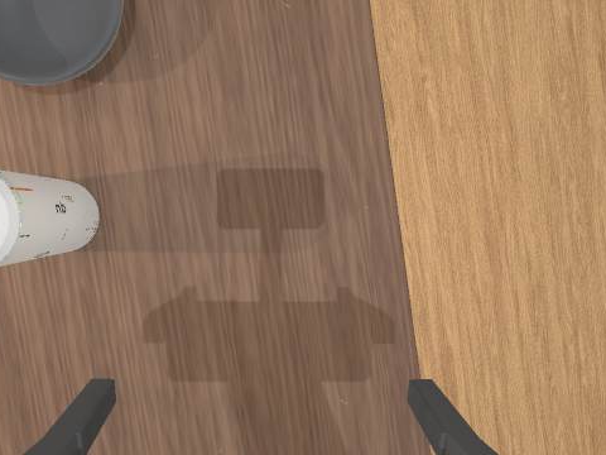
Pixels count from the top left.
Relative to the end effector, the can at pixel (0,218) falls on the left.
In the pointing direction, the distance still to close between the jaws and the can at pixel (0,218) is 102 millimeters.
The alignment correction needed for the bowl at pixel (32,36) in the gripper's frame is 208 millimeters to the left and 183 millimeters up.
